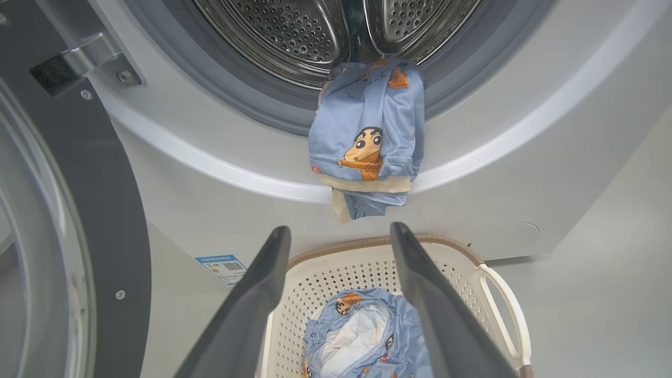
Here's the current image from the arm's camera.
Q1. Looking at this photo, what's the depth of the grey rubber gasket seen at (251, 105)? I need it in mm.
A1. It's 240 mm away.

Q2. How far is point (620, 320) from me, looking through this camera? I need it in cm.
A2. The depth is 35.9 cm.

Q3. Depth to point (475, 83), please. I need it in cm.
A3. 22.4 cm from the camera.

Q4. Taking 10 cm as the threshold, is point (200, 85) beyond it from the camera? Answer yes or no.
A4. Yes

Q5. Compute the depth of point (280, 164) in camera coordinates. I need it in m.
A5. Approximately 0.292 m.

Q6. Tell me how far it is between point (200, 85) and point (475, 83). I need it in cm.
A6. Roughly 24.3 cm in a straight line.

